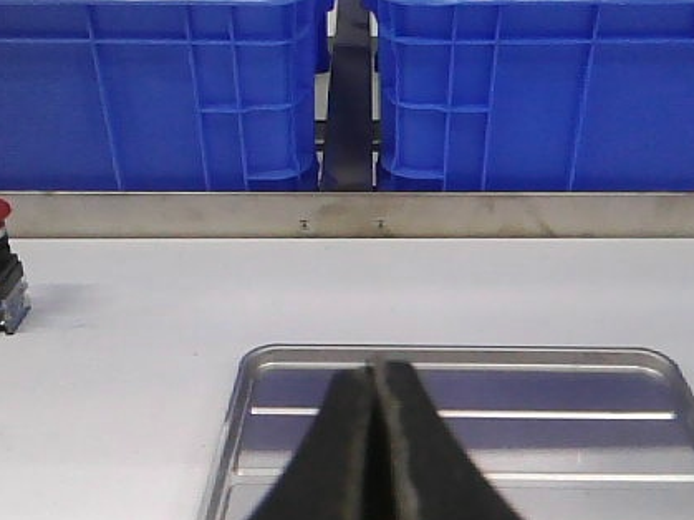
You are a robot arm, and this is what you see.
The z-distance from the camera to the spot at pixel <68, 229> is 24.2 inches.
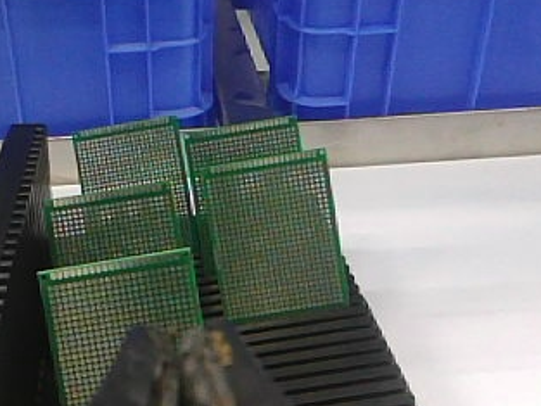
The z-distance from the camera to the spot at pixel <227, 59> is 28.0 inches.
